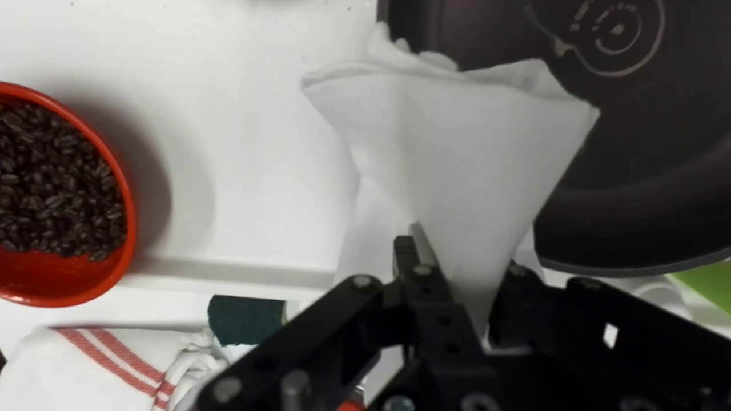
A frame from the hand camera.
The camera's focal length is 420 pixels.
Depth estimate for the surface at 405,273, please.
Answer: 5.1 inches
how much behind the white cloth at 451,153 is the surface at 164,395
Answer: 9.4 inches
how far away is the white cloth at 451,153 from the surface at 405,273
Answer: 1.9 inches
